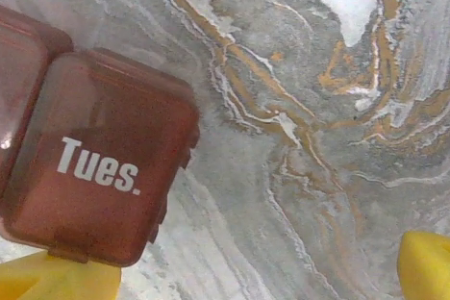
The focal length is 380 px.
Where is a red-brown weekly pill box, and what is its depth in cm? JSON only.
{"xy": [112, 136], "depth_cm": 7.0}
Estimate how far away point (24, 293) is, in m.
0.07
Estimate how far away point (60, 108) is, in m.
0.07
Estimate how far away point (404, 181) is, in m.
0.11
